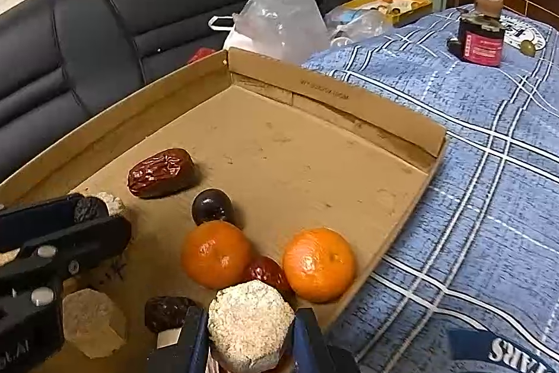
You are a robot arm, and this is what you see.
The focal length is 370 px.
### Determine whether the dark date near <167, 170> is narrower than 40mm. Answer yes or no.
yes

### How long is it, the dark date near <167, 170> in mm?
about 44mm

